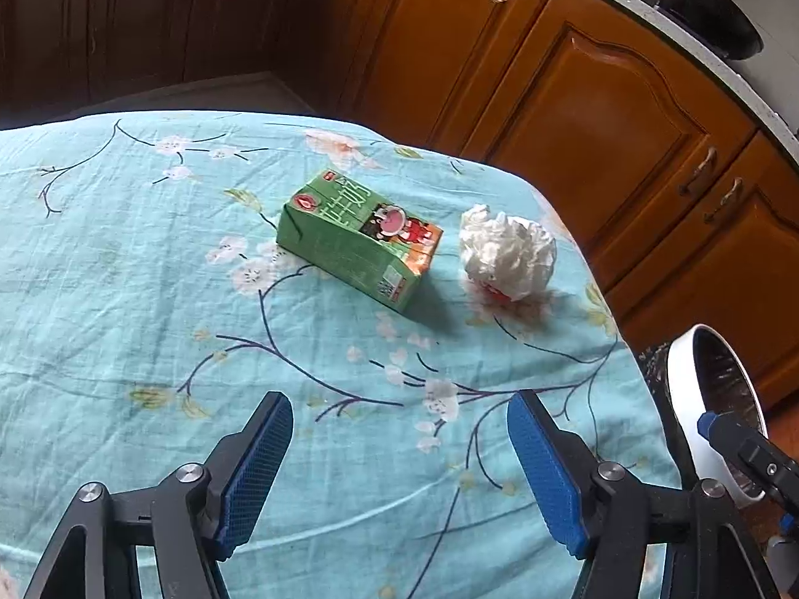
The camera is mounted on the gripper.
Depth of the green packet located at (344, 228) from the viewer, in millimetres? 209 mm
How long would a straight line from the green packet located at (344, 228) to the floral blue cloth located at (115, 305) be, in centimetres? 13.7 cm
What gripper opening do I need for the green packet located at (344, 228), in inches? 2.2 in
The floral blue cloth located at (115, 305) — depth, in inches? 6.7 in
